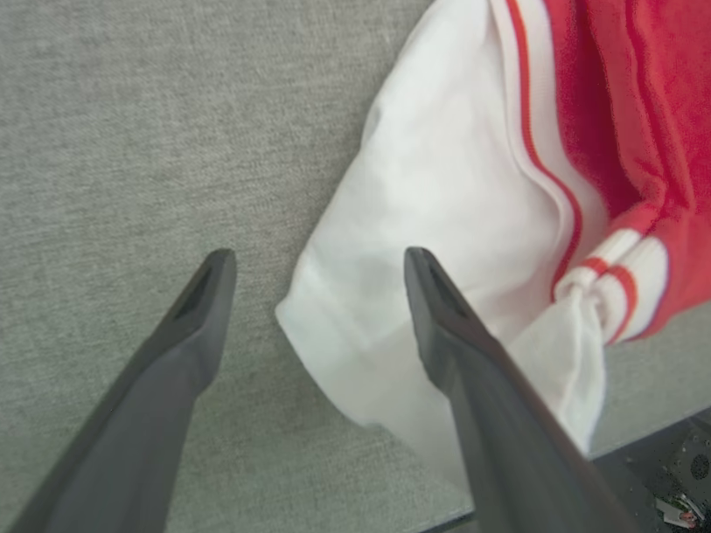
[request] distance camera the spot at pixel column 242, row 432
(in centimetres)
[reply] Estimated at 12.9 centimetres.
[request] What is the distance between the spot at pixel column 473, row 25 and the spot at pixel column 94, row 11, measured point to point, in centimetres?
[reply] Approximately 10.8 centimetres.
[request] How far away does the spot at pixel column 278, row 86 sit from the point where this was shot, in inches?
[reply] It's roughly 4.7 inches from the lens.
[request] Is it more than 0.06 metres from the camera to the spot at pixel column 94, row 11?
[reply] yes
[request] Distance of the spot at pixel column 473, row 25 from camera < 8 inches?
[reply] yes
